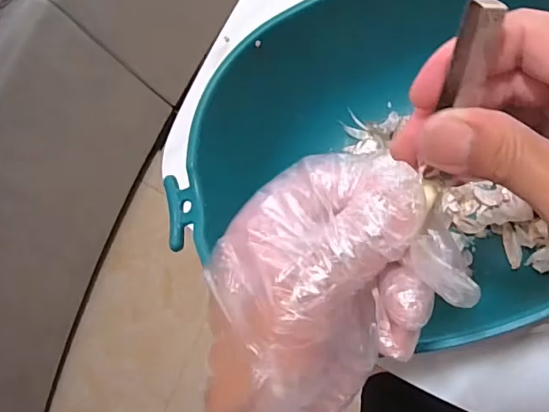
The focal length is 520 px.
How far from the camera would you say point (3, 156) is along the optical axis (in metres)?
1.041

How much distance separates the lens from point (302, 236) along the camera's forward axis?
0.659ft

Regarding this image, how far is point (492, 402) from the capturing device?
1.041ft

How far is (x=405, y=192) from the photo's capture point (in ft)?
0.596

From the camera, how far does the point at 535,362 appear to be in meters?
0.309

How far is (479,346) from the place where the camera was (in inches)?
13.14

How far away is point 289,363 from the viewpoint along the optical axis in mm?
188
